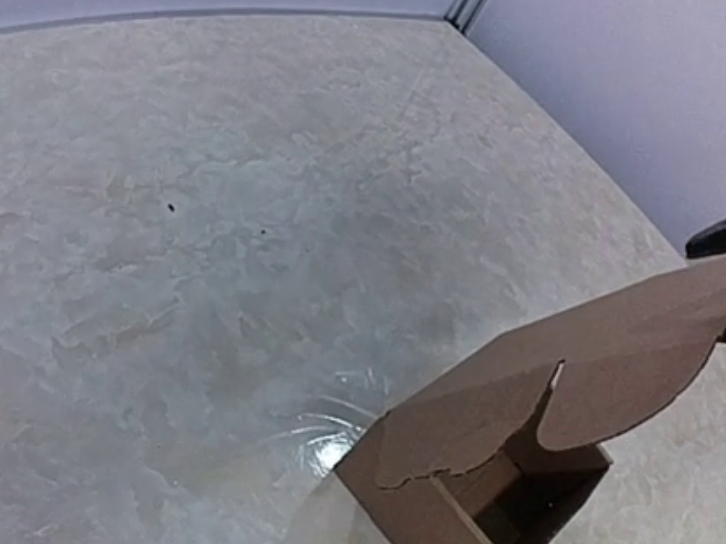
What's the front-to-back distance from point (209, 426) to point (525, 274), relative to the camera, in inches?
7.8
I'd like the distance from the camera to point (242, 447). Answer in inches.
12.2
Point (463, 216): less than 10 in from camera? Yes or no?
No.
Distance of point (60, 96) from camera < 7 in? Yes or no?
No.
Looking at this photo, what's the depth of point (306, 421), in inches?
13.2
If I'm looking through this camera, how far away is point (85, 55), in inches?
18.5
Please give distance of point (463, 216) from point (525, 274). Answer in inches.
2.8
Point (209, 426) to point (306, 421), how far, in inches?
2.2
